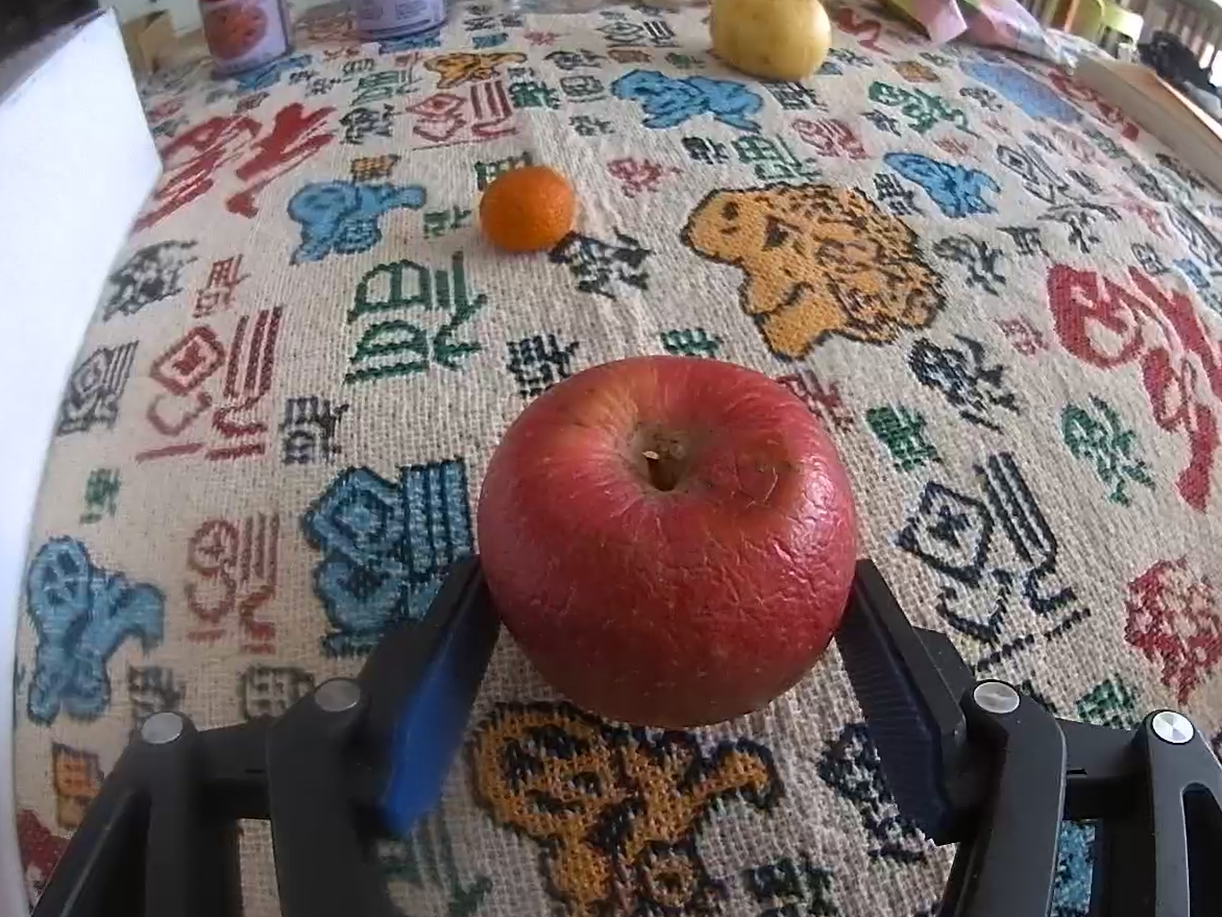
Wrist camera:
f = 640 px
From the camera's view, to catch the small tangerine near x=527, y=207 before it topples sideways into the yellow apple near x=768, y=26, put the support on its right or left side?
Answer:
right
Suppose the camera were aimed squarely at the small tangerine near x=527, y=207. Which way, right or left, should it pan to center the yellow apple near x=768, y=26?
Answer:
right
